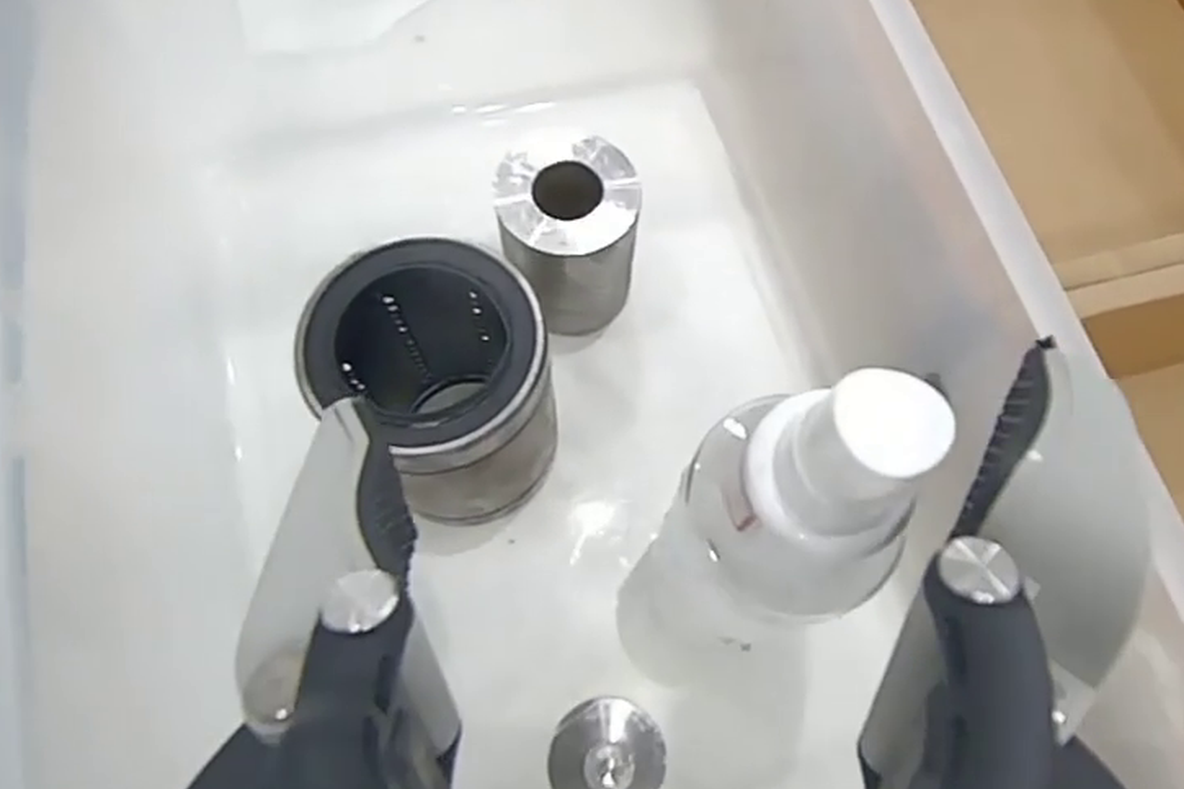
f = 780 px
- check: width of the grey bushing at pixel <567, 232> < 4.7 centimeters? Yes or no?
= Yes.
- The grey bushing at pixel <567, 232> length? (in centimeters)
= 5.5
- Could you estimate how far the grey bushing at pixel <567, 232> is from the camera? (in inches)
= 7.8
